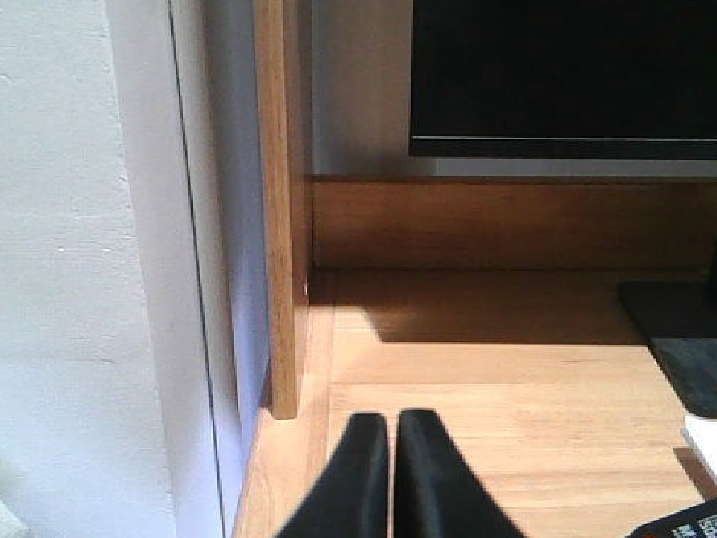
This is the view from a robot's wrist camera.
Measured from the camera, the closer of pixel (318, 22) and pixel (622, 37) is pixel (622, 37).
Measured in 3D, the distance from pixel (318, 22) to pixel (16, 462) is 39.3cm.
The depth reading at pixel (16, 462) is 46.7cm.
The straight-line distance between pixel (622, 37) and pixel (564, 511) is 26.4cm.
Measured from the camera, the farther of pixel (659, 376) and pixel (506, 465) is pixel (659, 376).
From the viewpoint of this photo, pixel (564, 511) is 39.7cm away.
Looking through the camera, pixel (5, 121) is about 38.0cm away.
